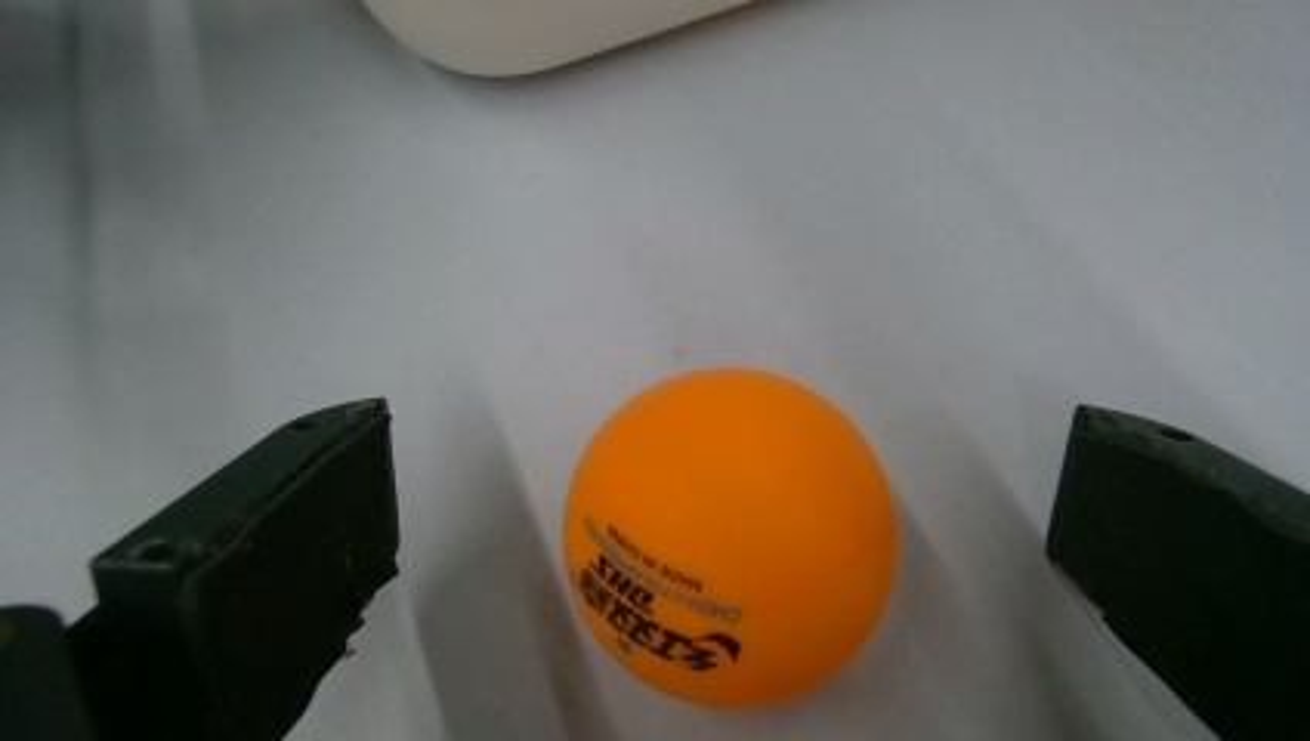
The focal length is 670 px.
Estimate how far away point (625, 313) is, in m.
0.124
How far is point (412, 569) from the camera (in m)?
0.105
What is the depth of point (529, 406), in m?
0.117
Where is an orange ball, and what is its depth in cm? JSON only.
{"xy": [730, 517], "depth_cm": 6.8}
